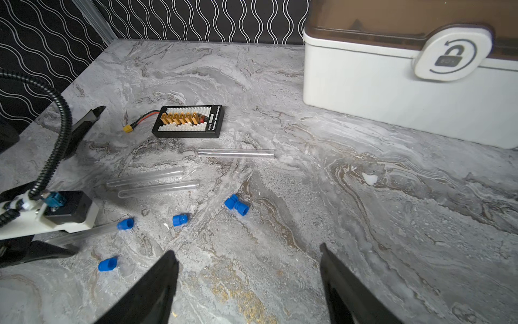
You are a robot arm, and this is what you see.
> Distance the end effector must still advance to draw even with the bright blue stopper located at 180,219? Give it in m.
For the fingertips to be even with the bright blue stopper located at 180,219, the arm must advance 0.152 meters.
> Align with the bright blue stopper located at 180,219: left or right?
Relative to my fingers, the bright blue stopper located at 180,219 is on my left.
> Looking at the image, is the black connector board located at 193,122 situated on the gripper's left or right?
To grasp the black connector board located at 193,122, the jaws have to slide left.
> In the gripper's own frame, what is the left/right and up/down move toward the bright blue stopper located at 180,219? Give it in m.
The alignment correction needed for the bright blue stopper located at 180,219 in the gripper frame is 0.113 meters left and 0.120 meters down.
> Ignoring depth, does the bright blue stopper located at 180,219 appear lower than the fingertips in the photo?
No.
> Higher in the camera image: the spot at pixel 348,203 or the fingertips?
In the camera image, the spot at pixel 348,203 appears higher than the fingertips.
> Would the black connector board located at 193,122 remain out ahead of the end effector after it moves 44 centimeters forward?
no
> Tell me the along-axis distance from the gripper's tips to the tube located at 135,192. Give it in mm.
The axial distance from the jaws to the tube located at 135,192 is 208 millimeters.
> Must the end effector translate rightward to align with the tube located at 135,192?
no
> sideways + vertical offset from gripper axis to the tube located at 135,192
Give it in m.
Aligning the claw with the tube located at 135,192 in the gripper's own frame takes 0.214 meters left and 0.113 meters down.
